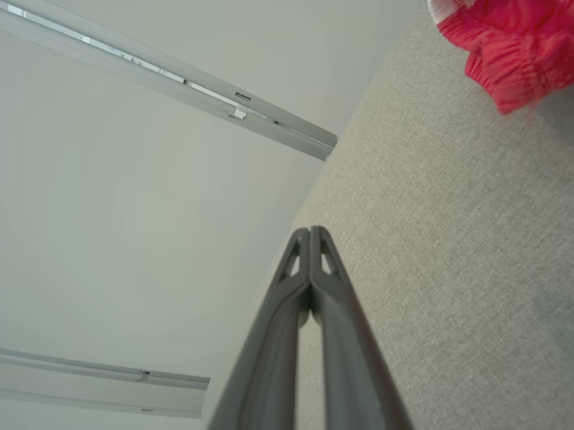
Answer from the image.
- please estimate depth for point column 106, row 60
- 557 mm.
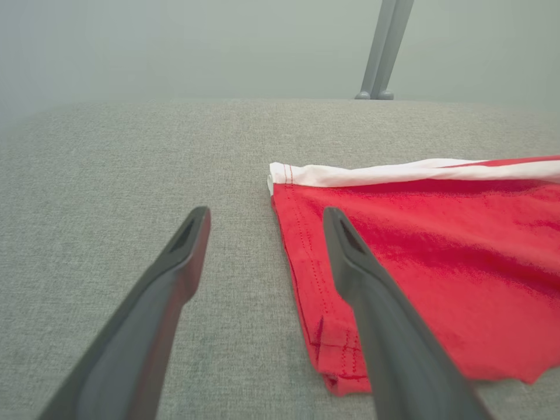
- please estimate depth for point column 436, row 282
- 177 mm.
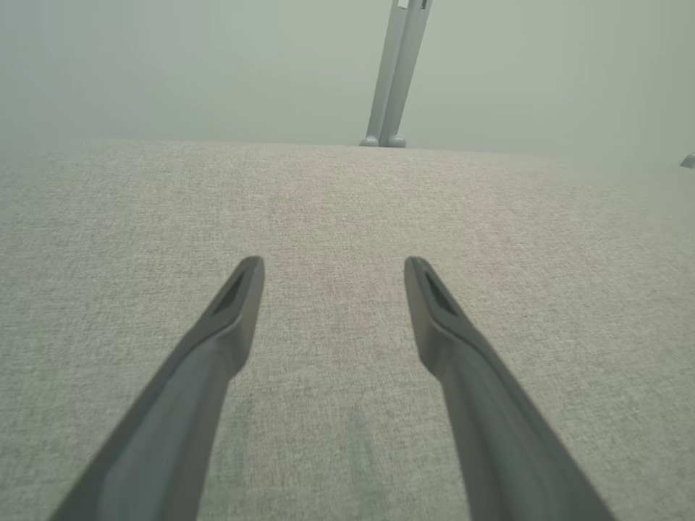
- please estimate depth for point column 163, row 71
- 500 mm.
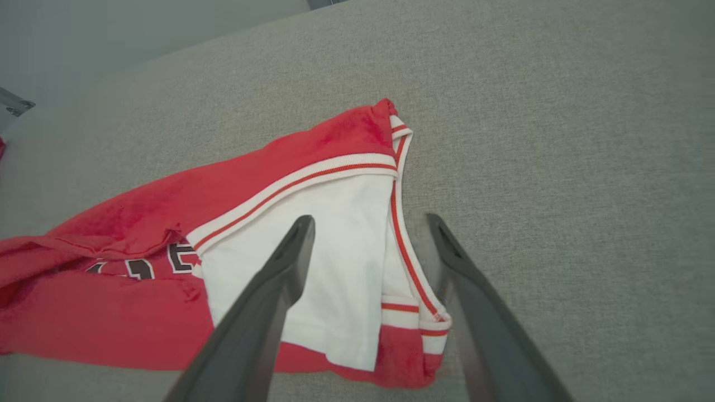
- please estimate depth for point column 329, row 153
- 200 mm.
